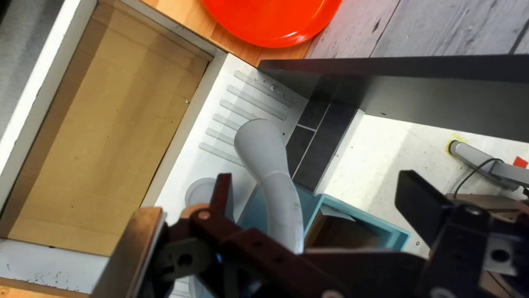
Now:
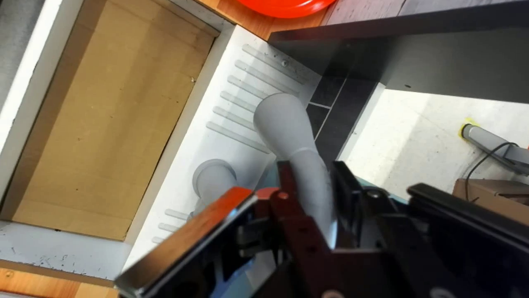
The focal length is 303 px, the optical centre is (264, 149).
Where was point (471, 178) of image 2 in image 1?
[459, 193]
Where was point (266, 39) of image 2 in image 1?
[256, 65]
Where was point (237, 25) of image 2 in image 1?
[229, 53]
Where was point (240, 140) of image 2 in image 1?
[231, 160]
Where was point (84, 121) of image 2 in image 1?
[81, 141]
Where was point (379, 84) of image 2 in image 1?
[359, 110]
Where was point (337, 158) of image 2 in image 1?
[322, 176]
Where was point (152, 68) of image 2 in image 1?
[148, 90]
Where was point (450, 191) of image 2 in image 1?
hidden
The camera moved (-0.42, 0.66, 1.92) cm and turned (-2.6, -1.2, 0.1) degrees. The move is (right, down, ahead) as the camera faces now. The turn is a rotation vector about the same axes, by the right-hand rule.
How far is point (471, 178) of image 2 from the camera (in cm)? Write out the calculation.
Same point in image 1: (459, 193)
Lens distortion: small
Corrected for the turn = (459, 193) rotated by (2.6, 1.2, -0.1) degrees = (467, 179)
Shift in x = 467 − 471 = -4 px, too small to triangulate
Depth by eye ≈ 128.9 cm
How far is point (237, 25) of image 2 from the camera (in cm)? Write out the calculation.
Same point in image 1: (229, 53)
Lens distortion: small
Corrected for the turn = (229, 53) rotated by (2.6, 1.2, -0.1) degrees = (235, 38)
Shift in y = 38 − 25 = 13 px
Pixels from centre = 38 − 149 = -111 px
Depth = (focal length × move down − pixels from centre × move ahead) / shift = (303 × 0.66 − (-111) × 1.92) / 13 = (199.98 − (-213.12)) / 13 = 413.1 / 13 = 31.8 cm
